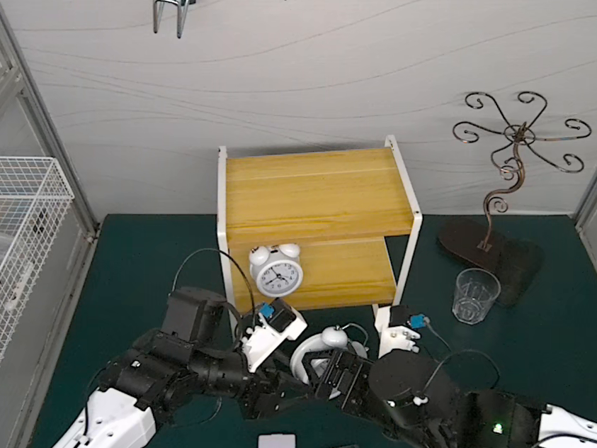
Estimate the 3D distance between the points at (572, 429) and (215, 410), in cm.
41.4
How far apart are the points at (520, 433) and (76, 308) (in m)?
0.909
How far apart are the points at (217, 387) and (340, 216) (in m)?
0.312
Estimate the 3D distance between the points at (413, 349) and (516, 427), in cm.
15.6
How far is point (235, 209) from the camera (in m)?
0.797
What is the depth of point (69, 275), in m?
1.183
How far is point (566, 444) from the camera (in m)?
0.471
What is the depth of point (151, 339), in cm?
60.2
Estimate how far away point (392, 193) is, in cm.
83.0
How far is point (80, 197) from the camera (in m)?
1.173
